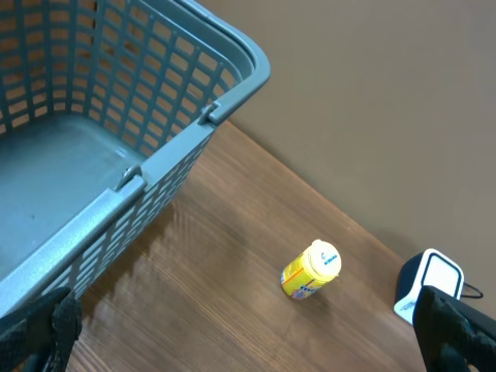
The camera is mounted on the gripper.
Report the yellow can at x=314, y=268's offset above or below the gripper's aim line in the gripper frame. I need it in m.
0.238 down
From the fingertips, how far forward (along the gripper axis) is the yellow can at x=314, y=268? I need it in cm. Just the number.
30.2
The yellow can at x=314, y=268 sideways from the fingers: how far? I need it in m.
0.094 to the right
